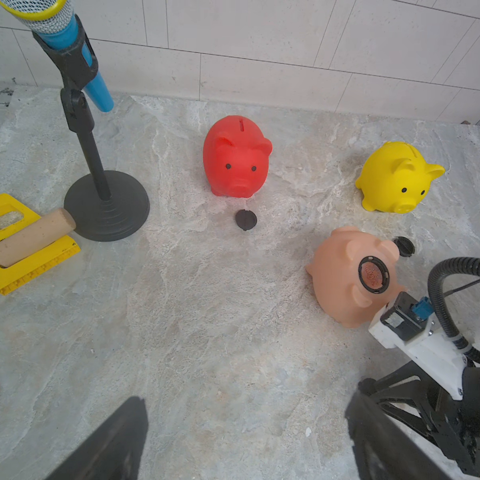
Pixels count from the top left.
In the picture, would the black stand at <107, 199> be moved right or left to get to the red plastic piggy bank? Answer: Right
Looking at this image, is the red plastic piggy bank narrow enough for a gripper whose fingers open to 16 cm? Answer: Yes
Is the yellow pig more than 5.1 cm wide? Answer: Yes
